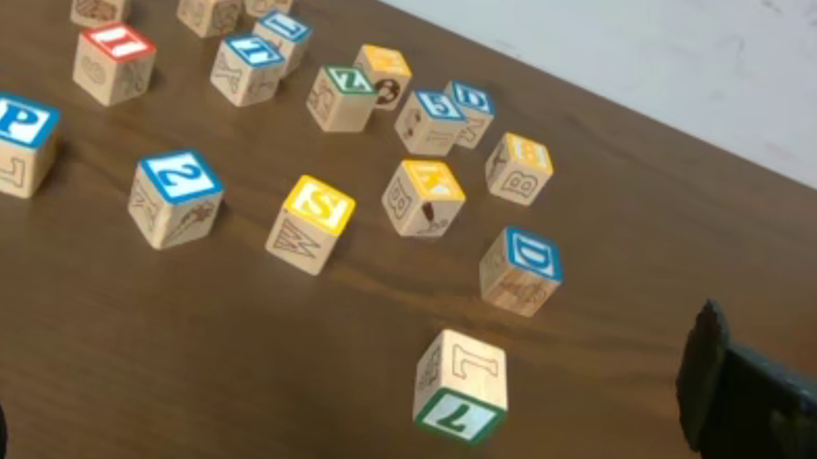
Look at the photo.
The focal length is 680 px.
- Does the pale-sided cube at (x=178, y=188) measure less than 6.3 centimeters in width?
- Yes.
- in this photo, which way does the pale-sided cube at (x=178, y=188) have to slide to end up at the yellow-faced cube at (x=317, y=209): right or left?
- Right.
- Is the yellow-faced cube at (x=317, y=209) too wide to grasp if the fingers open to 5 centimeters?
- No.
